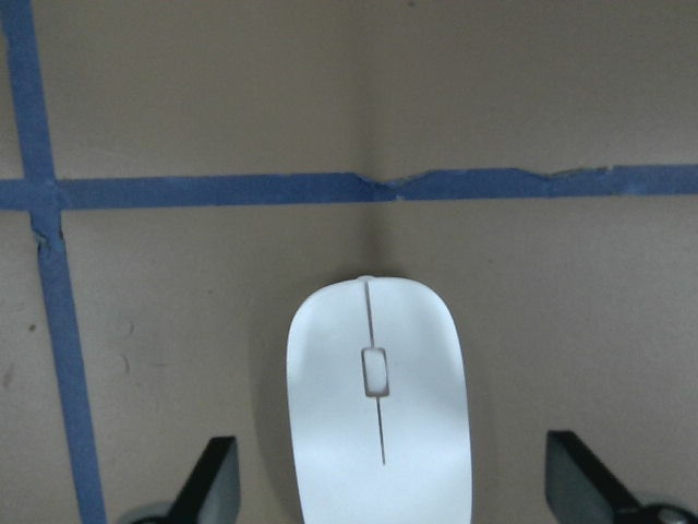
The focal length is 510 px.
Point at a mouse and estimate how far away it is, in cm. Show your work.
Position in the image: (376, 371)
Opposite edges: (288, 407), (465, 397)
Size in the image = sqrt((465 - 288)^2 + (407 - 397)^2) = 177 px
Real size: about 5.7 cm
Distance = focal length * real size / size in the image = 510 * 5.7 / 177 = 16.4 cm
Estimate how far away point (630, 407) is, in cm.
18.8
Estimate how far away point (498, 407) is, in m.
0.19
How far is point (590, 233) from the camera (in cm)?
17.4
